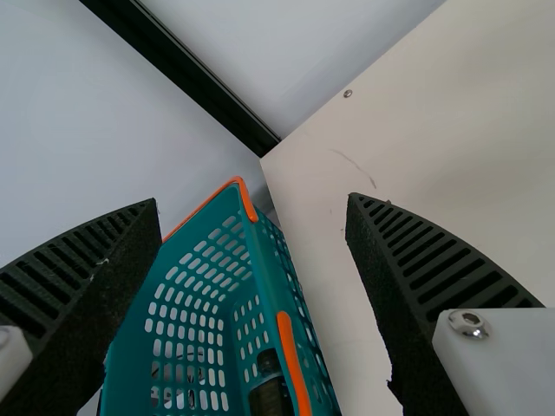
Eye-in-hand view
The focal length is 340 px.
Distance, the point at (48, 63) to the dark coffee bottle seen at (270, 394), in millimeters? Format: JSON
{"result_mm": 503}
How far apart are the point at (82, 157) and the basket seen at (261, 269) in real space, point to point, in millimeters? Format: JSON
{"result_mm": 382}
Please determine whether the point at (210, 398) is closer to the camera than the basket seen at (261, 269). Format: JSON
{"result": false}
What's the depth of the dark coffee bottle seen at (270, 394) in this frame, in millimeters? Format: JSON
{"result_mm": 407}
Along the optical axis, what's the offset from the point at (334, 141) to the point at (209, 324), in millimeters? Format: JSON
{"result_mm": 120}
Not the pixel distance, the real one: how far is the point at (334, 141) from the point at (345, 43), in millimeters? Format: JSON
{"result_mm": 168}
distance from camera to the point at (410, 230), in millimeters? Format: JSON
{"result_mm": 103}
Who's closer to the camera, the point at (82, 157) or the point at (48, 63)? Format: JSON
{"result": "point at (48, 63)"}
